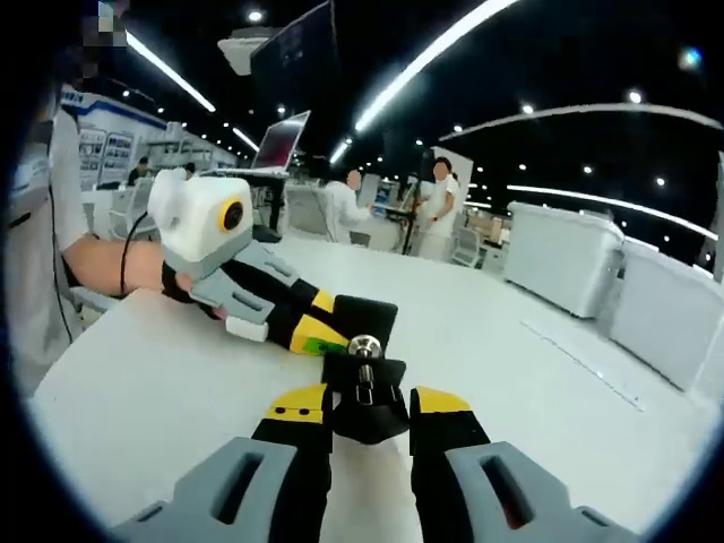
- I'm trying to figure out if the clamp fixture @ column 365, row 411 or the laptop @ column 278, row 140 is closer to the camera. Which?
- Out of the clamp fixture @ column 365, row 411 and the laptop @ column 278, row 140, closest to the camera is the clamp fixture.
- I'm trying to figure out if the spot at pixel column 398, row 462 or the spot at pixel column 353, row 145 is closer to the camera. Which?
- Out of the spot at pixel column 398, row 462 and the spot at pixel column 353, row 145, closest to the camera is the spot at pixel column 398, row 462.
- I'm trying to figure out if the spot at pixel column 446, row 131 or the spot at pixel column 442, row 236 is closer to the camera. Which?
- Out of the spot at pixel column 446, row 131 and the spot at pixel column 442, row 236, closest to the camera is the spot at pixel column 442, row 236.
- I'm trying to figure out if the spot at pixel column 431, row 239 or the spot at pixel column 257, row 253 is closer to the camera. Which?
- Out of the spot at pixel column 431, row 239 and the spot at pixel column 257, row 253, closest to the camera is the spot at pixel column 257, row 253.
